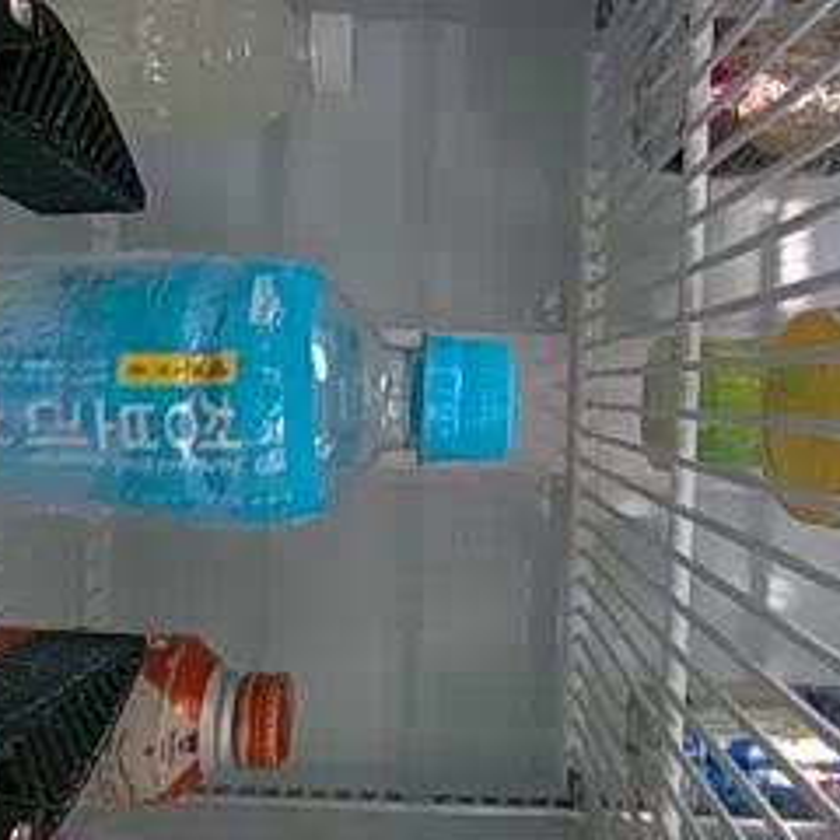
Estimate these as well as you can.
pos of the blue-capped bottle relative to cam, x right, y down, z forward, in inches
(-2.3, -0.3, 6.3)
